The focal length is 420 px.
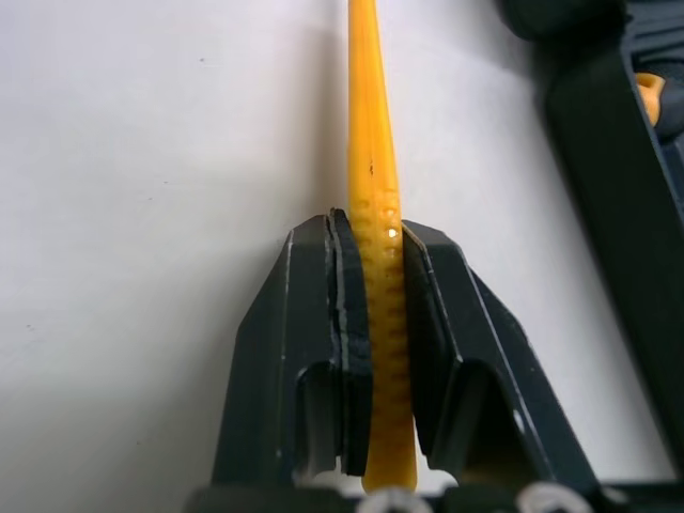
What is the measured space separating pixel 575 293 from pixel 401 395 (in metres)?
0.086

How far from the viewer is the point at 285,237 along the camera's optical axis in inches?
3.68

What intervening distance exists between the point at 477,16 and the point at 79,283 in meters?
0.143

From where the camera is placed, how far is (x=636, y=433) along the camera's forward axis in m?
0.128

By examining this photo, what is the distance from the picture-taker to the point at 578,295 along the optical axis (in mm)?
131

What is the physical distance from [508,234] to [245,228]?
0.077 m

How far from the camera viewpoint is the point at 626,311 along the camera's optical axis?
0.454 ft

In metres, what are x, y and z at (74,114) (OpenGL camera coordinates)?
(-0.055, 0.029, -0.086)

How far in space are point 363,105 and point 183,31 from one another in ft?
0.152

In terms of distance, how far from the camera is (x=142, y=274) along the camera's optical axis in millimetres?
83

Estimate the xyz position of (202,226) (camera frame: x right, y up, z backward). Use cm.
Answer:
(-3.0, 0.6, -9.0)

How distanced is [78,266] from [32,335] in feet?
0.046

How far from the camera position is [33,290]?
76 mm

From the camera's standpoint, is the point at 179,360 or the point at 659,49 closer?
the point at 179,360

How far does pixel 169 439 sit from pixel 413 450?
0.148 ft

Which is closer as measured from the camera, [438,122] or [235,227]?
[235,227]

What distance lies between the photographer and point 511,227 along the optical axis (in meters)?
0.125

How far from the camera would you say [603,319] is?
134 mm

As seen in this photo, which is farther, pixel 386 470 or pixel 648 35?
pixel 648 35

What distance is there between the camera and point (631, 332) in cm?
13.9

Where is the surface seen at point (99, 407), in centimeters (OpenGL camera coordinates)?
(-4.4, -2.7, -7.5)
